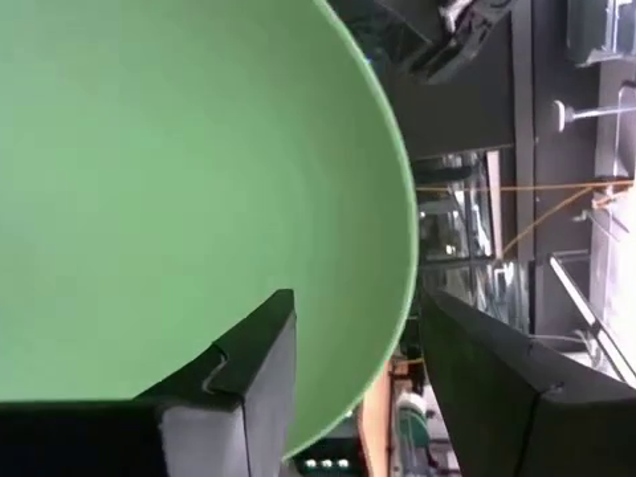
The estimated depth of the point at [510, 119] from the camera is 13.6 ft.
The estimated depth of the point at [546, 355] from the camera is 0.2 ft.
The estimated depth of the point at [555, 313] from the camera is 14.9 ft.
The estimated depth of the point at [528, 374] from the camera is 0.2 ft.
The estimated depth of the point at [541, 280] from the camera is 14.6 ft.
